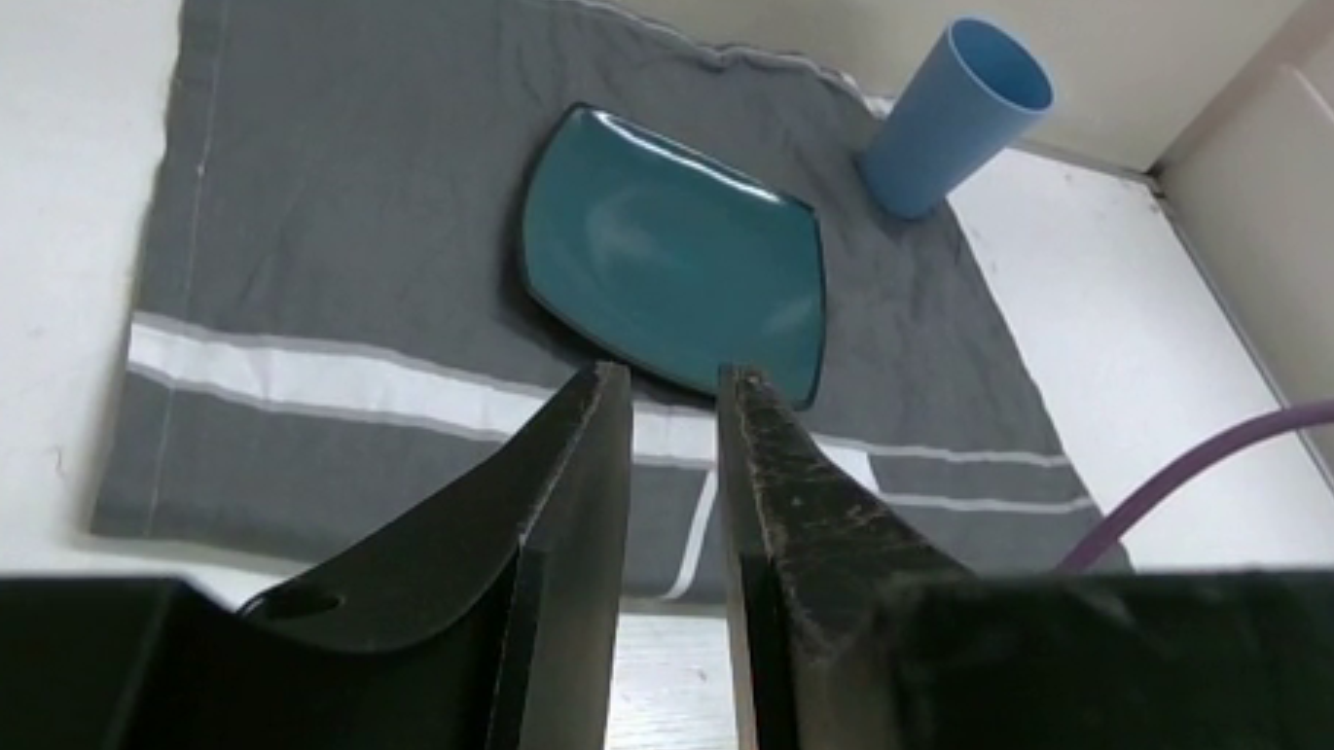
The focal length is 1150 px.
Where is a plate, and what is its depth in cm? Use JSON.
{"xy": [667, 255], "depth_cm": 63.3}
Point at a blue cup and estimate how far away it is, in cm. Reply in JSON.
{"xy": [979, 89], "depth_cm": 70.9}
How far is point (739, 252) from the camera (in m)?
0.664
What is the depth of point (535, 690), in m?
0.080
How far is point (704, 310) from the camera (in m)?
0.620
